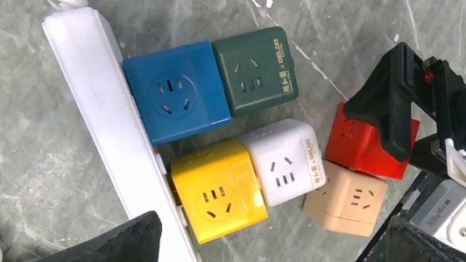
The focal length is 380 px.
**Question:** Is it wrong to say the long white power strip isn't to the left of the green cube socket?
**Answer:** Yes

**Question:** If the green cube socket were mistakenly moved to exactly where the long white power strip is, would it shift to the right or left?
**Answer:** Left

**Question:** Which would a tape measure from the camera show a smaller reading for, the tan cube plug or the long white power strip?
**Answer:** The long white power strip

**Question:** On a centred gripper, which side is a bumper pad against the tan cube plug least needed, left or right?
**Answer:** Left

